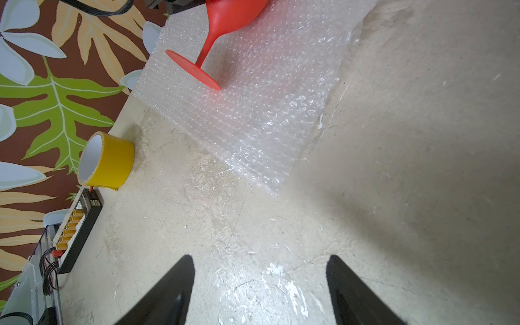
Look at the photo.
If the image gets a direction arrow showing which way the gripper must move to reach the yellowish tape roll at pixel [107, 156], does it point left or right?
left
If this image were displayed mirrored, would the yellowish tape roll show up on the right or left half?
right
